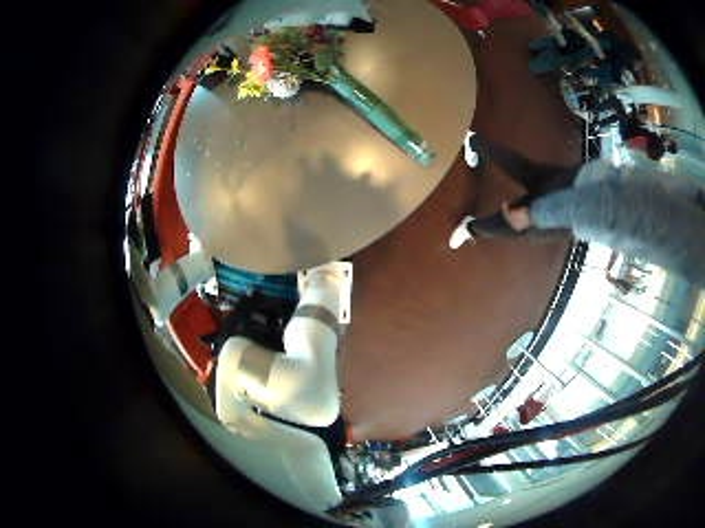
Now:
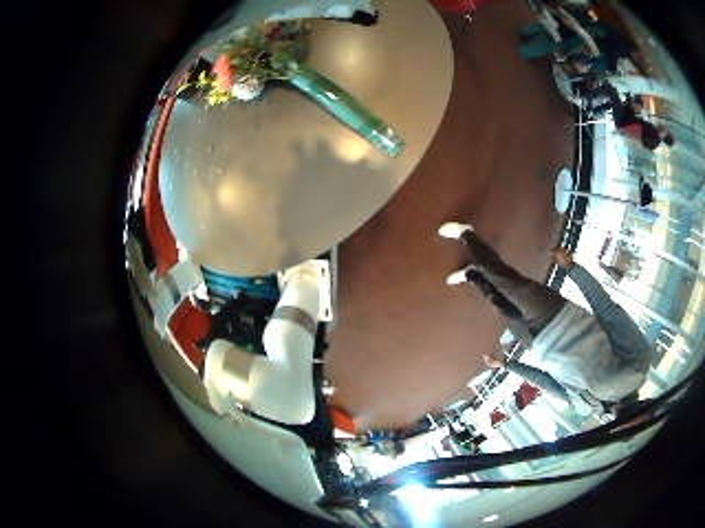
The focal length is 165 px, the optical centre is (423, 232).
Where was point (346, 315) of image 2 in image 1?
[354, 322]
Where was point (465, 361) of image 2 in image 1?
[469, 376]
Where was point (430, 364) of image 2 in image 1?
[434, 376]
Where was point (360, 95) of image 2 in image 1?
[396, 106]
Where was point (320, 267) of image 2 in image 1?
[344, 268]
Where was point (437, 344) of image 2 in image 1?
[442, 356]
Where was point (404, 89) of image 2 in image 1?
[434, 104]
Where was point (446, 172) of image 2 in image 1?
[458, 185]
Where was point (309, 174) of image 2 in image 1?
[344, 178]
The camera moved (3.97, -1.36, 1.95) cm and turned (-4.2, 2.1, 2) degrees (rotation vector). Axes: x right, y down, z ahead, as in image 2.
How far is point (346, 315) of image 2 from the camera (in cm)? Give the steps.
Match in image 1: (354, 322)
Lens distortion: too large to triangulate
Estimated depth ≈ 117.3 cm
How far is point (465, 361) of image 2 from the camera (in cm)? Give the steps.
Match in image 1: (469, 376)
Lens distortion: too large to triangulate
Estimated depth ≈ 208.1 cm
